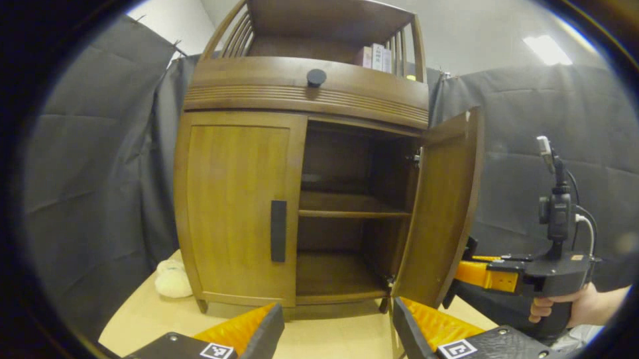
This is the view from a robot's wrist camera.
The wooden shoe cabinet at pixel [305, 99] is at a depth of 380 millimeters.
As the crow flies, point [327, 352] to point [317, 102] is 645 millimeters.
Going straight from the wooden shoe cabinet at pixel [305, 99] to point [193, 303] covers 689 millimeters.
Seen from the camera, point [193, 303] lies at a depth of 449 millimeters.
